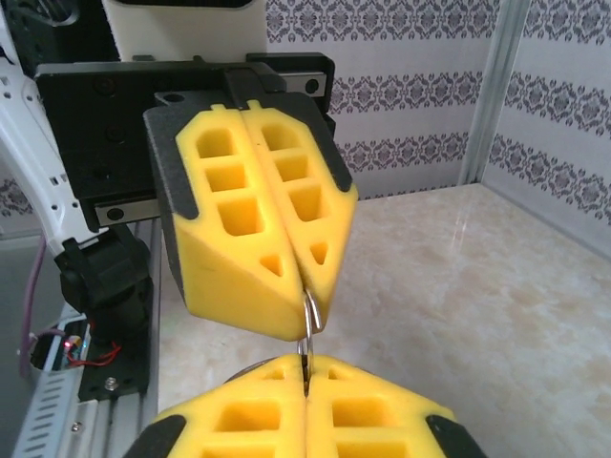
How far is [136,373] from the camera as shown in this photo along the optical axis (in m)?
0.422

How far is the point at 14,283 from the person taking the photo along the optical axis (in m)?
0.560

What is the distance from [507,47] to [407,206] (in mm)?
388

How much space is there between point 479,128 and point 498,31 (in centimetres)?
19.8

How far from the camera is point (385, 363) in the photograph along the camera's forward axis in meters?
0.444

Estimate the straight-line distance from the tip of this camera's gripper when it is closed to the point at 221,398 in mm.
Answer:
29

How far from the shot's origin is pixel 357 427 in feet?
0.199

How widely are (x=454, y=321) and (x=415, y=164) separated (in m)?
0.471

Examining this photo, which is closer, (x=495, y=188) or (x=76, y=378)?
(x=76, y=378)

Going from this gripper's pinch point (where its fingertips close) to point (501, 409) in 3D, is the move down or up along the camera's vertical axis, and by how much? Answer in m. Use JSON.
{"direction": "down", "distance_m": 0.151}

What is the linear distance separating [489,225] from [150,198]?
696 millimetres

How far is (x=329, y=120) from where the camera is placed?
15.7 cm

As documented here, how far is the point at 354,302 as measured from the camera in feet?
1.742

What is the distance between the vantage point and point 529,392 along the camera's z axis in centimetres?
40.9

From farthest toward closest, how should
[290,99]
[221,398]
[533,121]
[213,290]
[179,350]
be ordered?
[533,121] > [179,350] > [290,99] > [213,290] > [221,398]

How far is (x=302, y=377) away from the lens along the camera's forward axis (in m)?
0.078

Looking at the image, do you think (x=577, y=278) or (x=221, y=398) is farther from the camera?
(x=577, y=278)

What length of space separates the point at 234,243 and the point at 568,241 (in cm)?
75.1

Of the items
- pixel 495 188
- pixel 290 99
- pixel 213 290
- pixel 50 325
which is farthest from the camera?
pixel 495 188

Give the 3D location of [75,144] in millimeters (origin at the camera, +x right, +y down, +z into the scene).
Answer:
(-72, -28, 116)

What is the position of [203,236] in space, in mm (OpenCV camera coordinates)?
(-23, 1, 87)

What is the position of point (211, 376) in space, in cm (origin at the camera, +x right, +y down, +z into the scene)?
(-10.8, 16.4, 42.7)

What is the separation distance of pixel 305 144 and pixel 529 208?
2.672ft

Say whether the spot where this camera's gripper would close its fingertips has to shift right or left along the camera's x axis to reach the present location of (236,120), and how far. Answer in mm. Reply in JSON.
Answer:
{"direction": "left", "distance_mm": 20}

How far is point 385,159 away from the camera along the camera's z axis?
84.6 centimetres

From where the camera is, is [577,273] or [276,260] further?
[577,273]

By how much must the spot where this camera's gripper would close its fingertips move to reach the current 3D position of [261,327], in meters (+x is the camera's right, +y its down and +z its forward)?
(-0.012, -0.011, 0.001)
